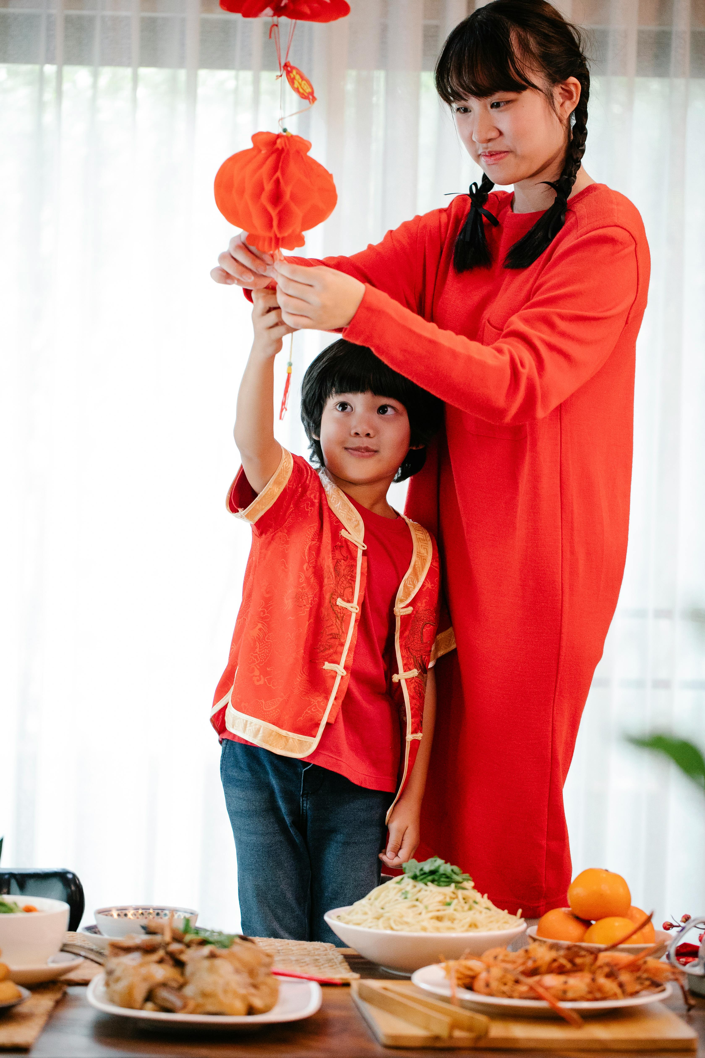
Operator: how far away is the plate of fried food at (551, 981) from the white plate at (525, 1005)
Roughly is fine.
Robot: 5cm
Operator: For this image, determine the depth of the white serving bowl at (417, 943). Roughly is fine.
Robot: 163cm
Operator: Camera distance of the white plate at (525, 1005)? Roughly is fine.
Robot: 148cm
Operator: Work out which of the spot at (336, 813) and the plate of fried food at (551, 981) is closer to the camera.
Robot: the plate of fried food at (551, 981)
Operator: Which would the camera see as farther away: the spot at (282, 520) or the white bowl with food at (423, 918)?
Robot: the spot at (282, 520)
